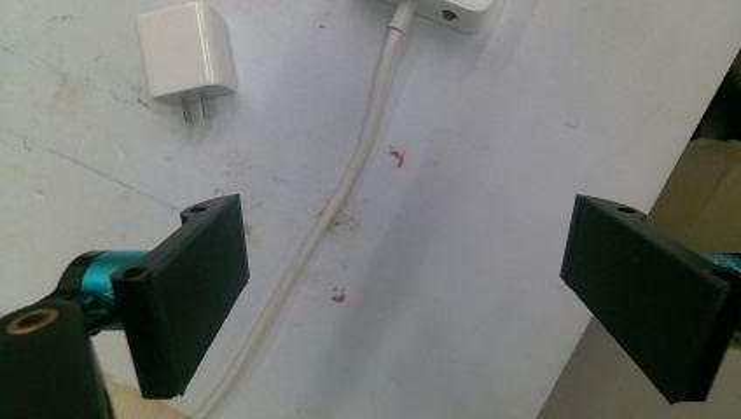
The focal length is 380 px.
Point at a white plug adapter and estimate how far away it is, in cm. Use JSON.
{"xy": [184, 37], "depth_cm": 21.8}
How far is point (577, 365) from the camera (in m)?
0.23
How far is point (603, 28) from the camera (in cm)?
21.2
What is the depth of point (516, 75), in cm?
22.0
